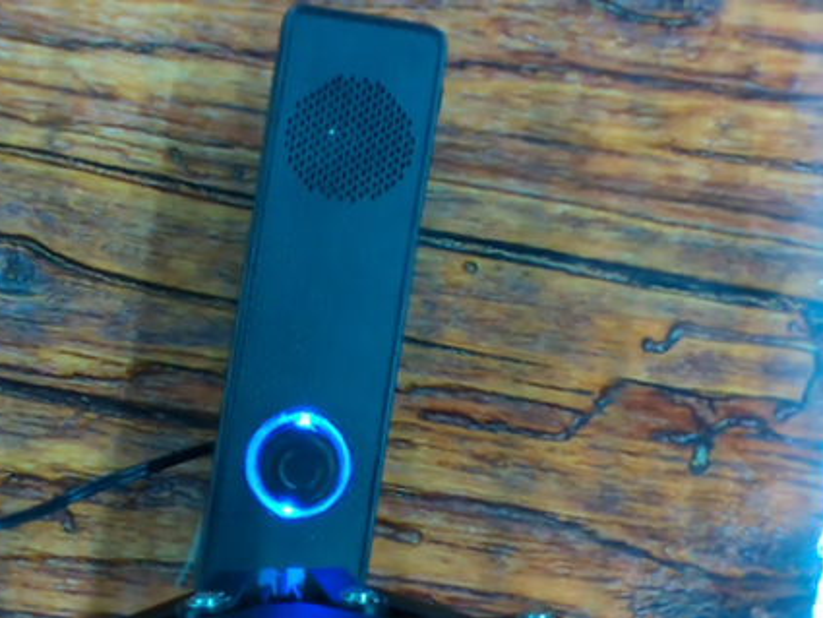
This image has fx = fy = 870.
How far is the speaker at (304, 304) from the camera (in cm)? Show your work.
Real size ≈ 5.8 cm
Edge pixels: (240, 295), (403, 320)
Apparent size = √((403 - 240)² + (320 - 295)²) = 165 px
Depth = focal length × real size / apparent size = 870 × 5.8 / 165 = 30.6 cm
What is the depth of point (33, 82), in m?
0.369
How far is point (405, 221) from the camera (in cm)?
30.5
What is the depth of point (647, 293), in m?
0.357
